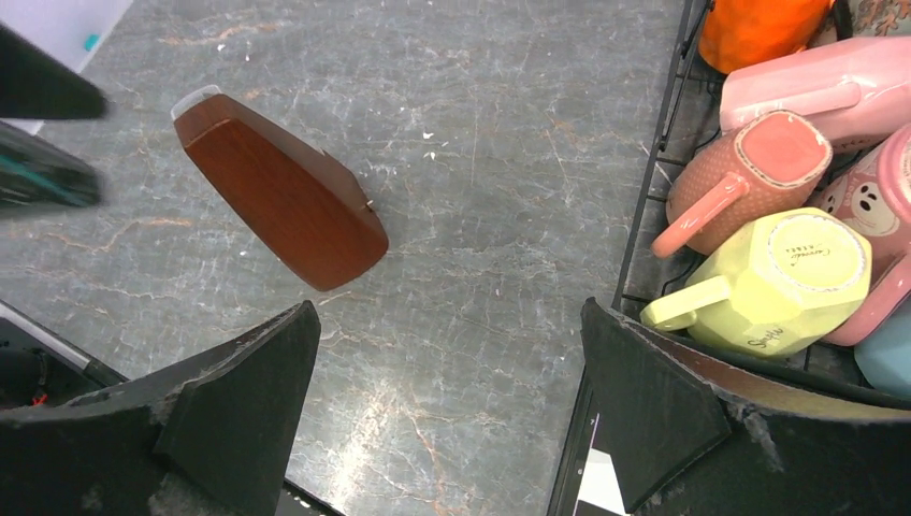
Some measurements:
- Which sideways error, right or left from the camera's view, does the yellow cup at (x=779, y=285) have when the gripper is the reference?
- Right.
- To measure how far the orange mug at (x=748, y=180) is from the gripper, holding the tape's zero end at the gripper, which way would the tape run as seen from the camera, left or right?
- Right.
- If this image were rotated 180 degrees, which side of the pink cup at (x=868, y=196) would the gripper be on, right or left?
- Right.
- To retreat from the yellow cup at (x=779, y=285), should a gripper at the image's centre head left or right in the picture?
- Left.
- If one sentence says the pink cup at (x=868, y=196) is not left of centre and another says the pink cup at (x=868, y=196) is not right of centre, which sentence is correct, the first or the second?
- The first.
